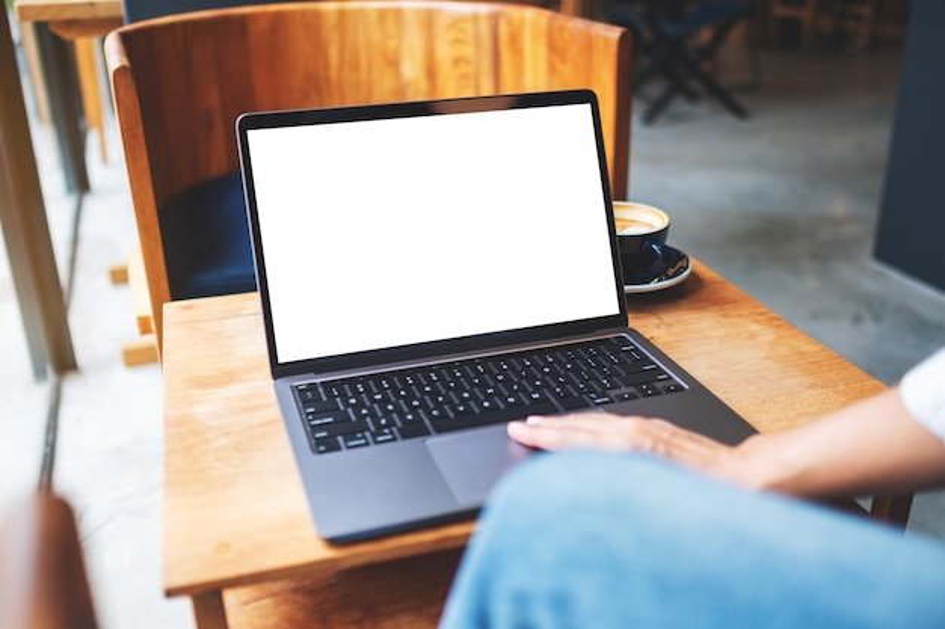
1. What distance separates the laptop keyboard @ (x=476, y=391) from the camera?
104.5cm.
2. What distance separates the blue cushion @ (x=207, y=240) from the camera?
155.5cm.
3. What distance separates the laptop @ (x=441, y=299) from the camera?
111.6cm.
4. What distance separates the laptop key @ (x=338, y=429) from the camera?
99.6cm.
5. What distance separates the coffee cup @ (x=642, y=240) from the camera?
120.6cm.
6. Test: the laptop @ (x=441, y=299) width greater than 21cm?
Yep.
